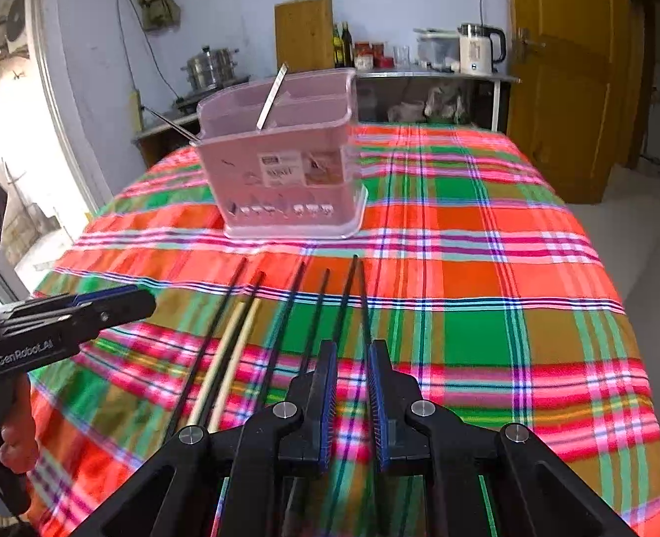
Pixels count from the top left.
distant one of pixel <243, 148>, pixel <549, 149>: Pixel <549, 149>.
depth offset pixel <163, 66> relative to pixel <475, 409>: 1206 millimeters.
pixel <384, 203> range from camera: 312 millimeters.
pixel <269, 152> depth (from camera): 238 millimeters.
